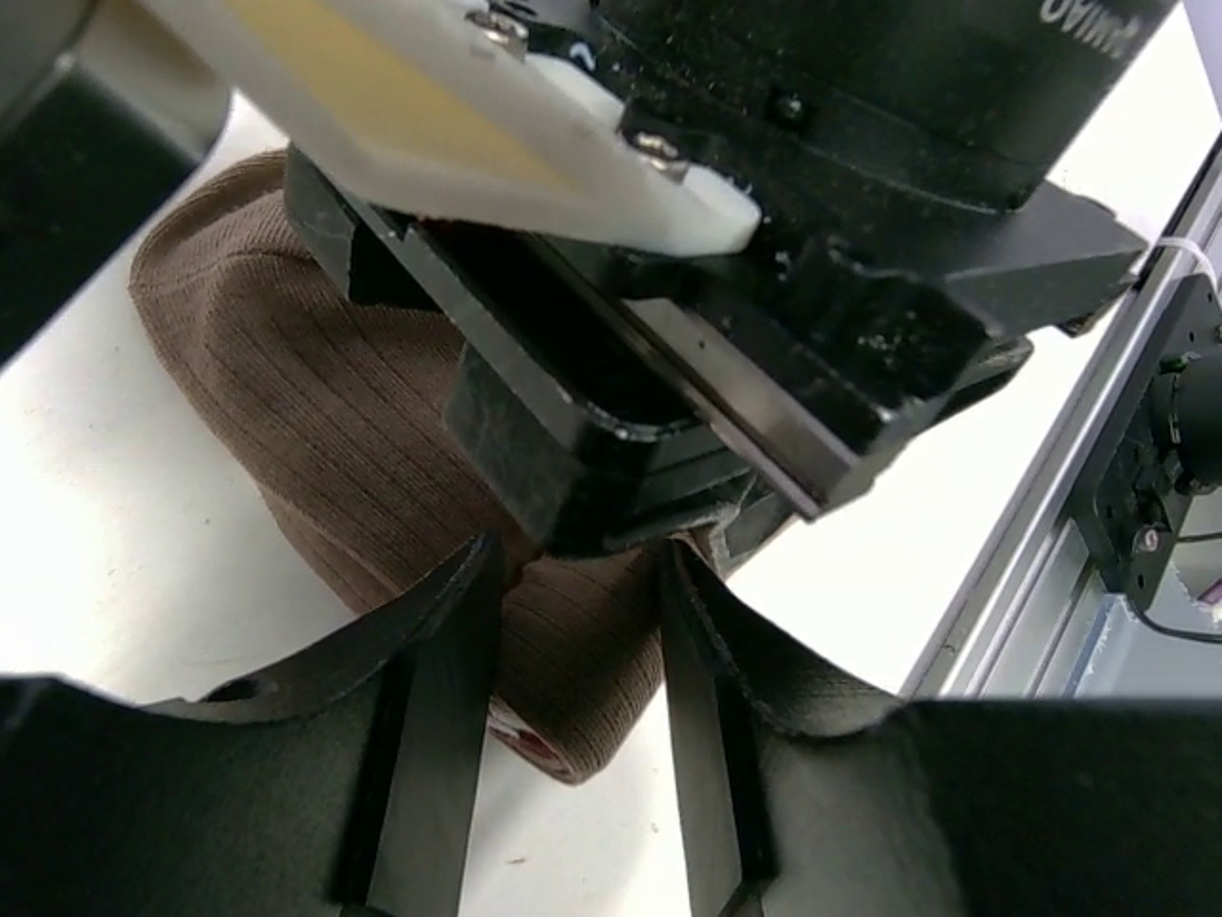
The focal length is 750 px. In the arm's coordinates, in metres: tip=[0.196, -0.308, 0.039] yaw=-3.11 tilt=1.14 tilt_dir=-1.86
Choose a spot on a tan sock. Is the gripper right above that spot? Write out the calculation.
Tan sock: pixel (319, 390)
Going straight down, the gripper lands at: (511, 555)
Error right in the image ≈ -0.048 m
Error up in the image ≈ 0.029 m
Image right, in the arm's axes = (cos(yaw), sin(yaw)) = (cos(-3.11), sin(-3.11)) = (-1.000, -0.032)
Image up, in the arm's axes = (-sin(yaw), cos(yaw)) = (0.032, -1.000)
Move = error right * image right + error up * image up = -0.048 * (-1.000, -0.032) + 0.029 * (0.032, -1.000) = (0.049, -0.027) m
Goal = tip + move = (0.196, -0.308) + (0.049, -0.027) = (0.245, -0.335) m
Length of the move = sqrt(0.049^2 + (-0.027)^2) = 0.056 m
Lined up (within 0.02 m)? 0.056 >= 0.02, so no
